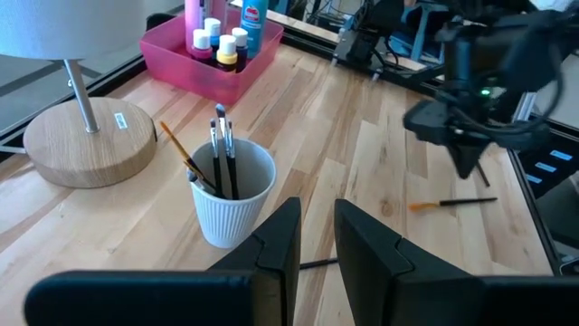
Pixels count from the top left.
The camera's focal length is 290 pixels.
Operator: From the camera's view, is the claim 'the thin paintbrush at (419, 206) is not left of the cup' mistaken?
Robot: no
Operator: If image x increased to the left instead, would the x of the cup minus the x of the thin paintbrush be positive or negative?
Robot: positive
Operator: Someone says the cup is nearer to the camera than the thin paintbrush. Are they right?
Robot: yes
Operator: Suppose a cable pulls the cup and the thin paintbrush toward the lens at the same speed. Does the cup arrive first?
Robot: yes
